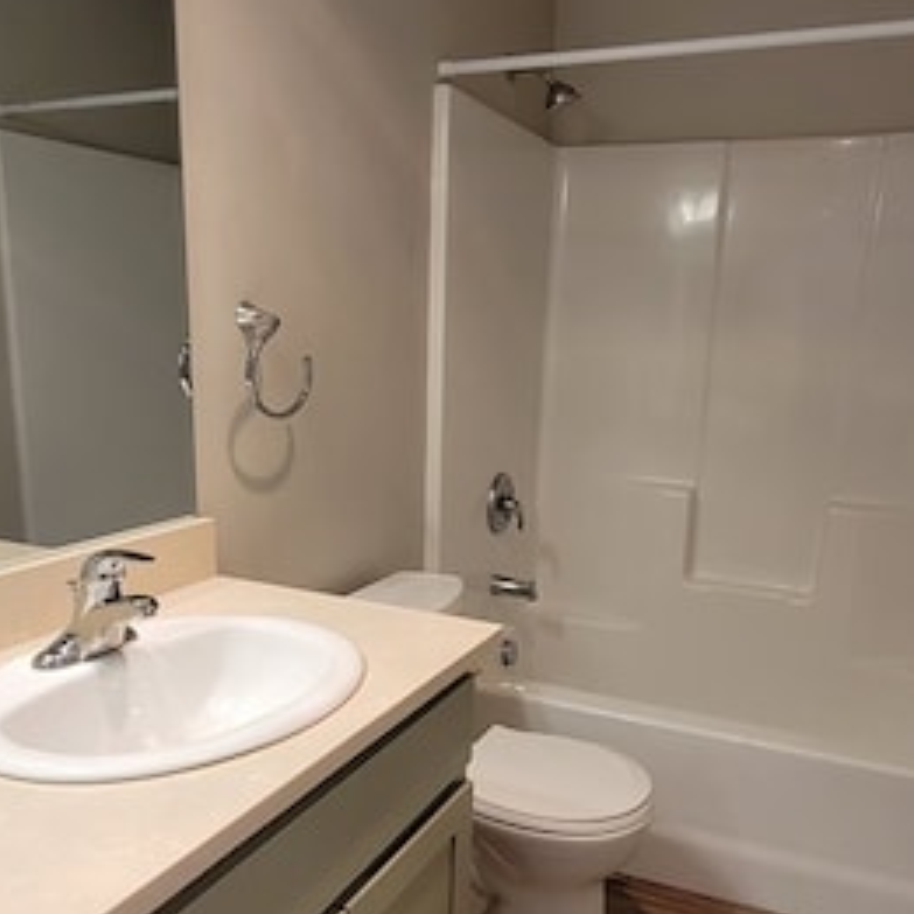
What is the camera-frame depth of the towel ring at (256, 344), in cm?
163.4
